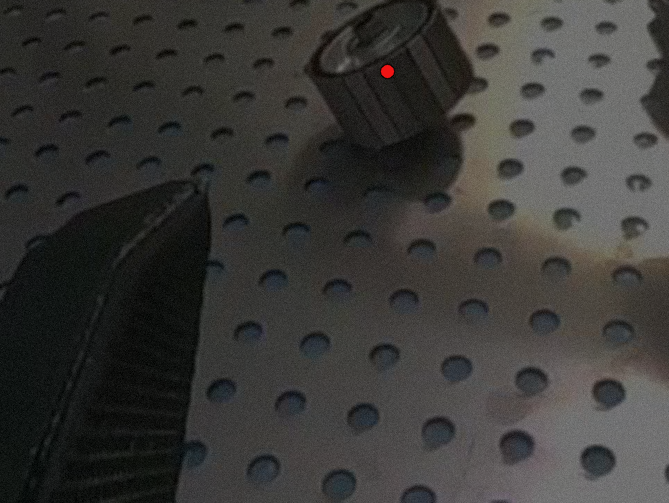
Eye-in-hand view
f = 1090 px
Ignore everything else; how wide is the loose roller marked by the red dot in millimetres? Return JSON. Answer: {"estimate_mm": 35}
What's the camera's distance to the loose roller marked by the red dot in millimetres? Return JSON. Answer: {"estimate_mm": 252}
